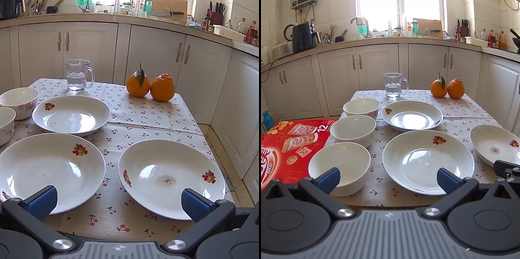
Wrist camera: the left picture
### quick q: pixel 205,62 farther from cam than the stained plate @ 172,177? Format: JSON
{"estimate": true}

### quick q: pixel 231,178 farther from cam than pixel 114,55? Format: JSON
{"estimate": false}

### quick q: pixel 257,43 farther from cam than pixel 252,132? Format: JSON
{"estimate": true}

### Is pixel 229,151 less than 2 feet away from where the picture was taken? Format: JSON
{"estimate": false}

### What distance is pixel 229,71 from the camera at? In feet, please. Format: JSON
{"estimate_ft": 4.1}

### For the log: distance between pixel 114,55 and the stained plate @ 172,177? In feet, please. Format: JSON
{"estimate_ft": 3.7}

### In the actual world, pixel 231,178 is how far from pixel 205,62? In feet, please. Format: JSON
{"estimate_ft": 2.7}

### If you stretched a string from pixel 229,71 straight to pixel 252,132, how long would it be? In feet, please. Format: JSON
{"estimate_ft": 1.8}

